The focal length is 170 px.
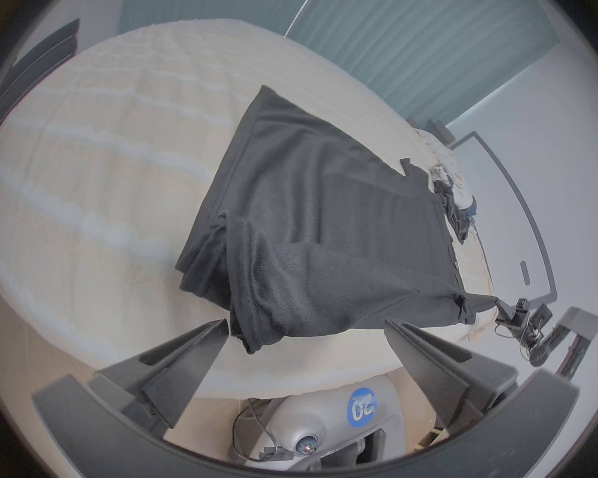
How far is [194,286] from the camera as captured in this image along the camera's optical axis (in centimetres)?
9.9

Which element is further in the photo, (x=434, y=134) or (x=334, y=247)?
(x=434, y=134)

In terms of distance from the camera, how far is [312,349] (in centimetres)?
12.7

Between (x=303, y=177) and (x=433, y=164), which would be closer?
(x=303, y=177)

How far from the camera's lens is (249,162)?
153mm

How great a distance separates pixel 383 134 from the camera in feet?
1.45

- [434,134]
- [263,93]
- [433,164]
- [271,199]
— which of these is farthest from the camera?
[434,134]

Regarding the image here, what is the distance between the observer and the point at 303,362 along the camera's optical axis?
0.12 m

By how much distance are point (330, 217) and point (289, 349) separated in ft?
0.43

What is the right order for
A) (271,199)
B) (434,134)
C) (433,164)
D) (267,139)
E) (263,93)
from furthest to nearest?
(434,134)
(433,164)
(263,93)
(267,139)
(271,199)

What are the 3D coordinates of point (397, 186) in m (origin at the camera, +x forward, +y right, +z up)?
(0.311, 0.202, 0.109)

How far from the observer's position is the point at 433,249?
31.1 centimetres

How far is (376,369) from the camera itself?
0.495ft

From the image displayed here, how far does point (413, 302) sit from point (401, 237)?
104mm

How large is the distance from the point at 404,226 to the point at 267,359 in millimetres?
281

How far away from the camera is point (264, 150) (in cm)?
16.7

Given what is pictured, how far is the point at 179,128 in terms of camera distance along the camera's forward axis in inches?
5.26

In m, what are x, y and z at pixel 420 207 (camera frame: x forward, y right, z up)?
(0.343, 0.285, 0.075)

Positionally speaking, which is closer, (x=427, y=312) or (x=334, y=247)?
(x=334, y=247)

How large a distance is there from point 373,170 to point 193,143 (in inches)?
11.01

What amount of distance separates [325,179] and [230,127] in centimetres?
12.5

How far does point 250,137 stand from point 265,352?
0.664ft

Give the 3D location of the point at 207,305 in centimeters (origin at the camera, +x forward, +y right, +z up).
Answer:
(10.2, -6.1, -4.4)
